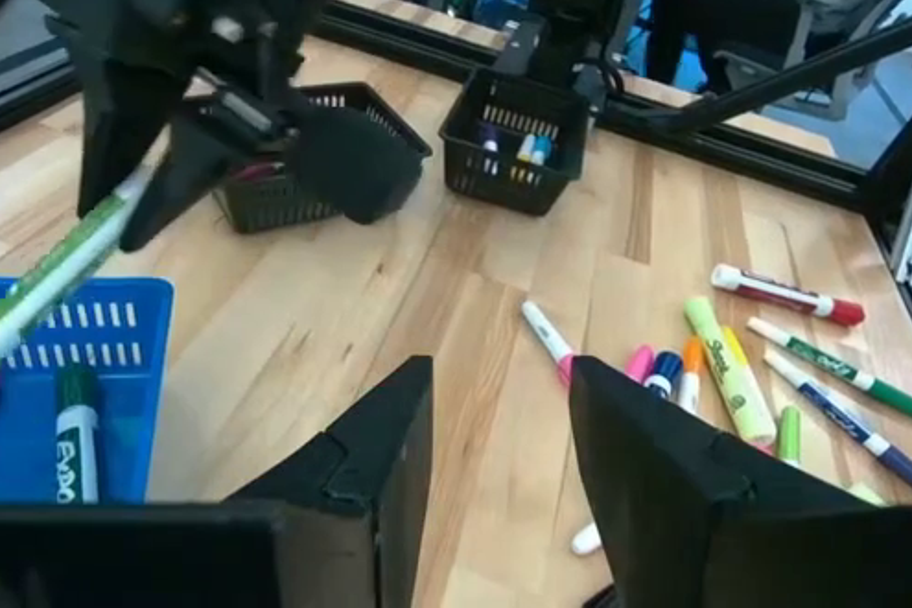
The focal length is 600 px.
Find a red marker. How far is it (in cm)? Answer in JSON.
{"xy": [732, 279], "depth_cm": 46.2}
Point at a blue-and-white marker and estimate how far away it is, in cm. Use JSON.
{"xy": [887, 454], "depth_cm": 36.8}
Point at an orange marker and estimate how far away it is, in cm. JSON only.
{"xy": [691, 358], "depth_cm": 39.7}
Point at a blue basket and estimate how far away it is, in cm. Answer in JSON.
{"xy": [105, 330], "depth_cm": 29.4}
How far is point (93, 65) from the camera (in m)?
0.20
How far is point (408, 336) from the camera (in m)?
0.37
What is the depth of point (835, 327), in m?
0.47
